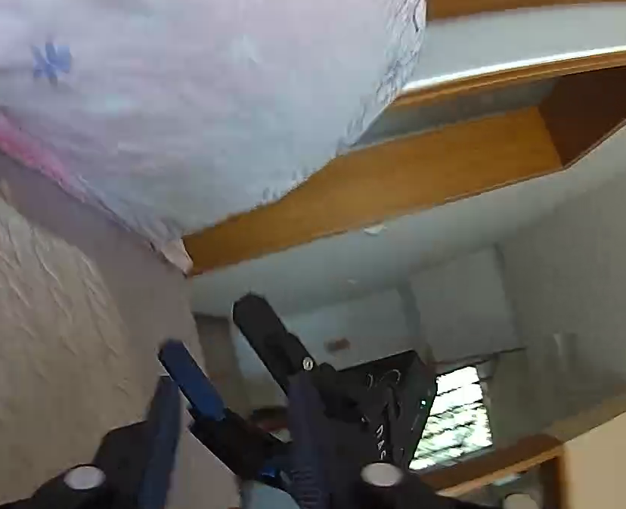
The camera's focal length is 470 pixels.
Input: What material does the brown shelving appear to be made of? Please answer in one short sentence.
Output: The shelving appears to be made of wood.
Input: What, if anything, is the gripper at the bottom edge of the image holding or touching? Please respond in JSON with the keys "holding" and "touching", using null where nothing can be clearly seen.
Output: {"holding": null, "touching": null}
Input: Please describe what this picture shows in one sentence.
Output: The picture shows a tilted view of a room with a pale, patterned piece of soft fabric, a cream textured fabric, wooden shelving, a bright window and dark gripper parts in the foreground.
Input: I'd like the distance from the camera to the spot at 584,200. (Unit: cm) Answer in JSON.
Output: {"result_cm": 266.5}
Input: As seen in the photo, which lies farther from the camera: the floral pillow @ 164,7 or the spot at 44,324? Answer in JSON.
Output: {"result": "spot at 44,324"}
